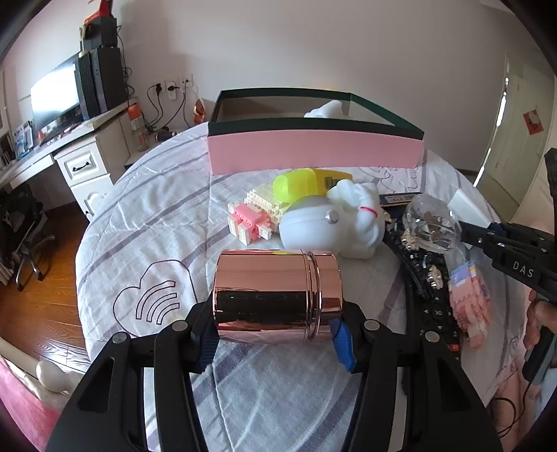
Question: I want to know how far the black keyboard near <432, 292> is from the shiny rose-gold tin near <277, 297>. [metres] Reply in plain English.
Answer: A straight line from the black keyboard near <432, 292> to the shiny rose-gold tin near <277, 297> would be 0.101 m long.

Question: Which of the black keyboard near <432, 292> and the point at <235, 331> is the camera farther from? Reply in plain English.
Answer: Of the black keyboard near <432, 292> and the point at <235, 331>, the one sitting further away is the black keyboard near <432, 292>.

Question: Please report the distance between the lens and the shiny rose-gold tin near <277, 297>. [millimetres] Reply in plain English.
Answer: From where the picture was taken, the shiny rose-gold tin near <277, 297> is about 83 mm away.

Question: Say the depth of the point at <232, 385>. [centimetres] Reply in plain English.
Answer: The point at <232, 385> sits 8.4 cm from the camera.

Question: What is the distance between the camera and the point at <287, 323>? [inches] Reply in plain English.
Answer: Seen from the camera, the point at <287, 323> lies at a depth of 3.2 in.

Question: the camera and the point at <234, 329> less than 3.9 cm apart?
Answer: No.

